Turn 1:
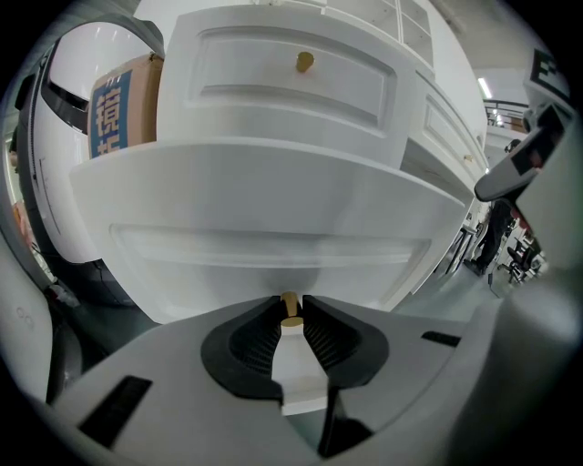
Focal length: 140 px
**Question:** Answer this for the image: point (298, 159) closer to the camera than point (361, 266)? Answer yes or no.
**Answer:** yes

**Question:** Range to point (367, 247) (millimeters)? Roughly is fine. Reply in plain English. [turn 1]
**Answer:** The camera is 105 millimetres from point (367, 247).

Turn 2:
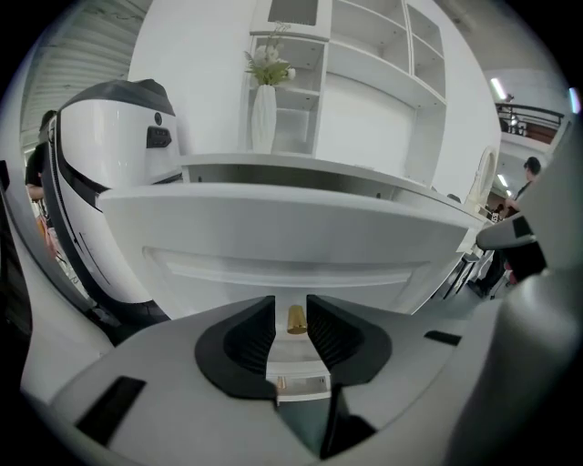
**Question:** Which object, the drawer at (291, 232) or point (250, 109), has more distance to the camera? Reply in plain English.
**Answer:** It would be point (250, 109).

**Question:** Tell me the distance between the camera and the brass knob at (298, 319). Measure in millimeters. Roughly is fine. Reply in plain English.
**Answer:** The camera is 99 millimetres from the brass knob at (298, 319).

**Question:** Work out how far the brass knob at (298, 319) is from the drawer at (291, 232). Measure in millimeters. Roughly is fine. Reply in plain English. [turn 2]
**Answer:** Around 72 millimetres.

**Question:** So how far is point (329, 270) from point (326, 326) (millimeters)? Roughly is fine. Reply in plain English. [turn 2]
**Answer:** roughly 41 millimetres

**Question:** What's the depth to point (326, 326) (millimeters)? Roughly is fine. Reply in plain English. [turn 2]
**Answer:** 74 millimetres from the camera.

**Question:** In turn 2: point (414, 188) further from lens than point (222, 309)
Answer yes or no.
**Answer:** yes

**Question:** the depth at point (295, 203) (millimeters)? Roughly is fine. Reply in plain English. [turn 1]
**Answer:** The camera is 82 millimetres from point (295, 203).

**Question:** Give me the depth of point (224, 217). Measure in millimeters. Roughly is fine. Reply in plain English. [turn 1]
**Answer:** Roughly 79 millimetres from the viewpoint.

